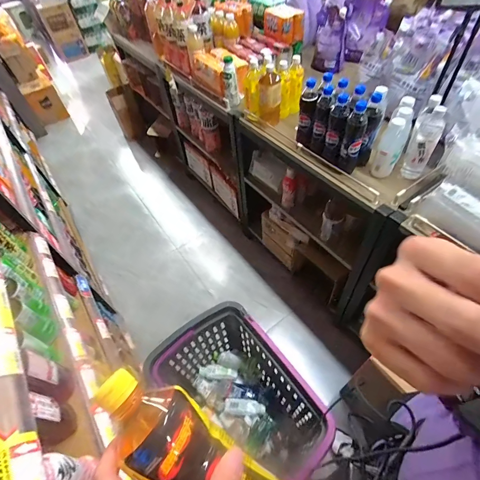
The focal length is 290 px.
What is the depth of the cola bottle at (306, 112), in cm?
101.0
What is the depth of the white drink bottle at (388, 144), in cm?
91.0
